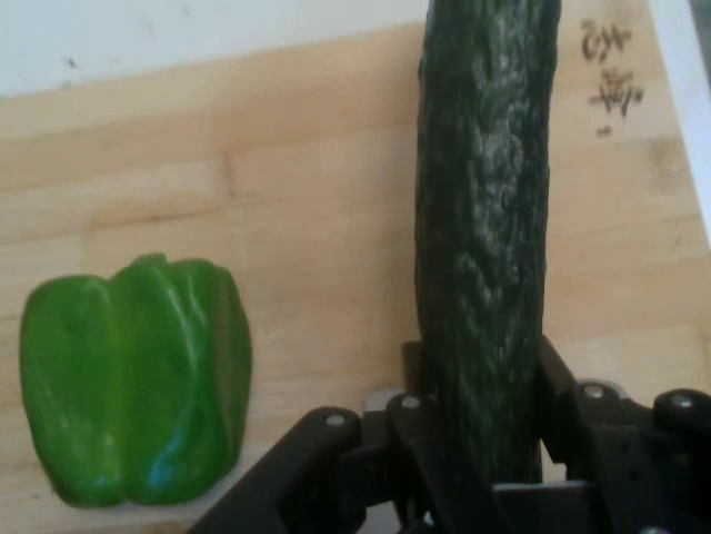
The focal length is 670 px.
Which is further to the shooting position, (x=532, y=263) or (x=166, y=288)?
(x=166, y=288)

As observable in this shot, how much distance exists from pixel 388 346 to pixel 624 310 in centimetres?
8.7

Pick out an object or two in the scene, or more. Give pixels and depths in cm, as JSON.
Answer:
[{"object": "green pepper", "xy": [133, 378], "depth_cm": 20.6}]

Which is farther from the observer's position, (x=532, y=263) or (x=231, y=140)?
(x=231, y=140)

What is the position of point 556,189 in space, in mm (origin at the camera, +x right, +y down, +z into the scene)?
(76, -29, 258)

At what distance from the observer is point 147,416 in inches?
8.01

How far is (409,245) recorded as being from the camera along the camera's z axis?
0.859 ft

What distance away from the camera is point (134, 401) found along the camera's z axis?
20.5cm

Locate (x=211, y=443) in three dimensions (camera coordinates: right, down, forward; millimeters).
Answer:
(-45, 55, 208)

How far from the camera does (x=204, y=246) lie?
0.896 feet

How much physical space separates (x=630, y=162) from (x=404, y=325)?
105 mm

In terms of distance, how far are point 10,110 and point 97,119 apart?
0.042 m

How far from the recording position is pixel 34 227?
0.285 meters

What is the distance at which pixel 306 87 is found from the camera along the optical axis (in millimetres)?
281

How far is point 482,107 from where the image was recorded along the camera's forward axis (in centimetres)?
15.7

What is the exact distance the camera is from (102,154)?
28.8 centimetres

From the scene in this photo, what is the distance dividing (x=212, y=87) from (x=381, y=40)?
7.4 centimetres

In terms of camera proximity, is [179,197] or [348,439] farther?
[179,197]
